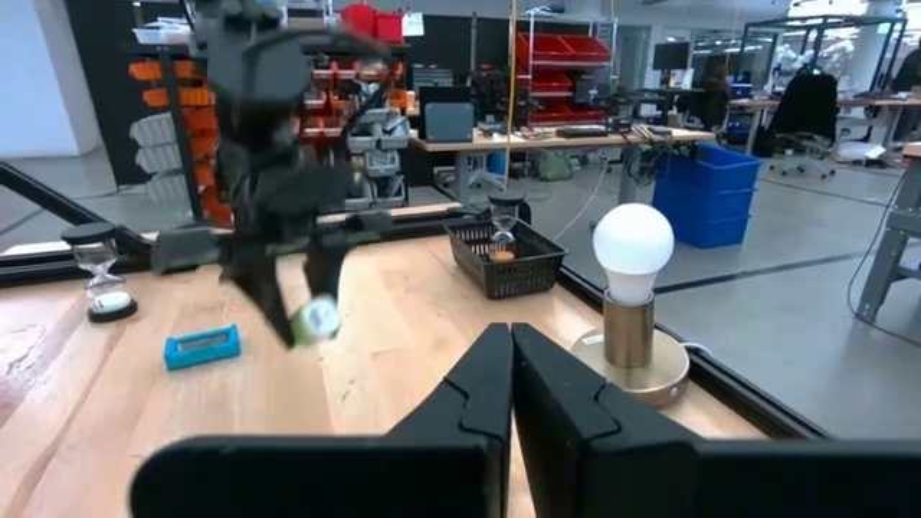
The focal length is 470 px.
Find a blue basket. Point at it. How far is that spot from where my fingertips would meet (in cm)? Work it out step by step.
Where the fingertips would meet: at (507, 340), depth ~ 10.9 cm
Blue basket: at (724, 170), depth ~ 290.8 cm
Ahead = object depth - fingertip depth = 290.8 - 10.9 = 279.9 cm
Right of the fingertips ~ 163.2 cm
Down from the fingertips ~ -58.5 cm
Total distance = sqrt(ahead**2 + right**2 + down**2) = sqrt(279.9**2 + 163.2**2 + (-58.5)**2) = 329.2 cm
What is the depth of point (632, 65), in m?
4.80
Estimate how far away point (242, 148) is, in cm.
34.4
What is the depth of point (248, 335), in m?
0.48
